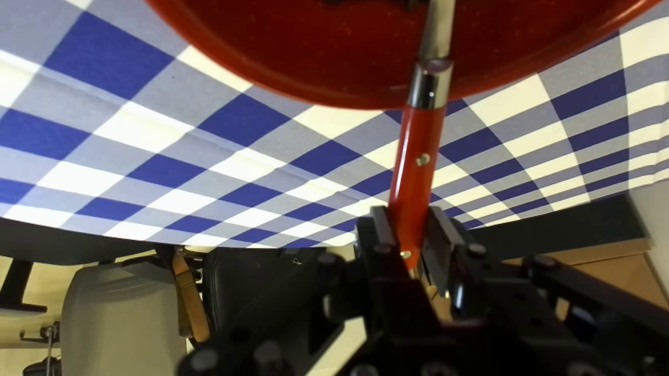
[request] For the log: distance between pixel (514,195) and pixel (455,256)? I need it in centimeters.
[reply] 37.3 centimeters
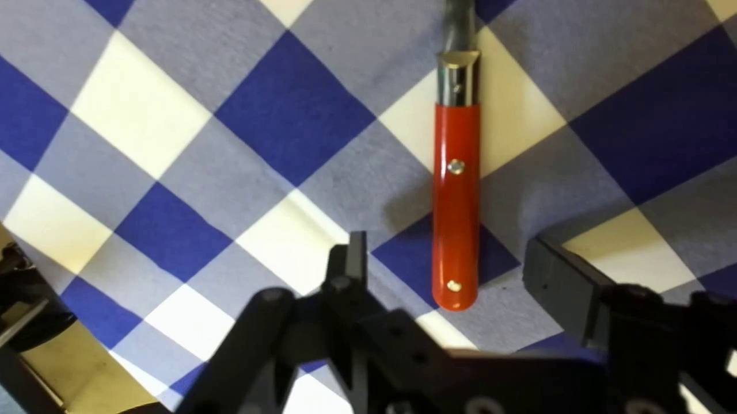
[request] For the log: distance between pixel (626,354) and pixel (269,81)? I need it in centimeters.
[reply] 12.8 centimeters
